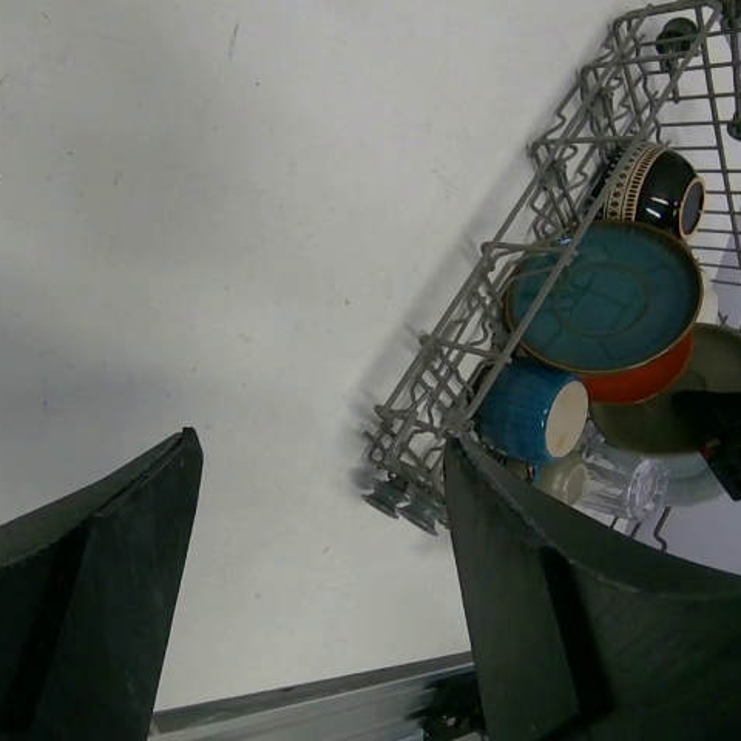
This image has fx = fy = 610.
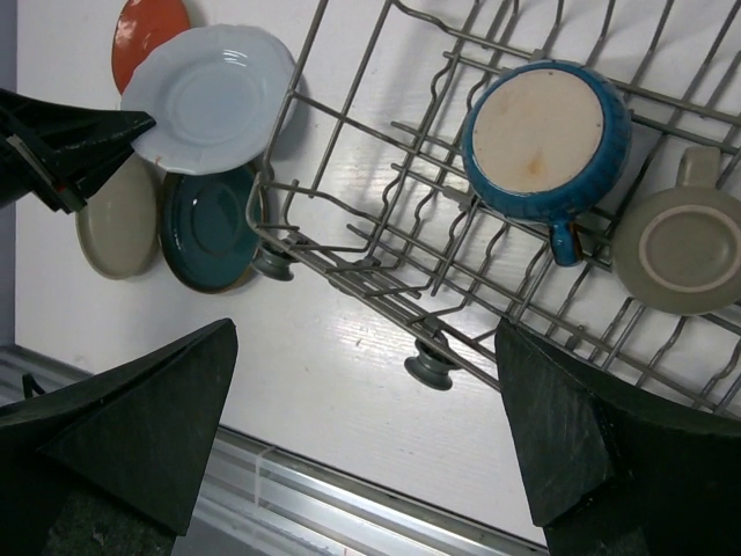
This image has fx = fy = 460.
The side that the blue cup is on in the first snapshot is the right.
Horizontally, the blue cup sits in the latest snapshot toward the right.
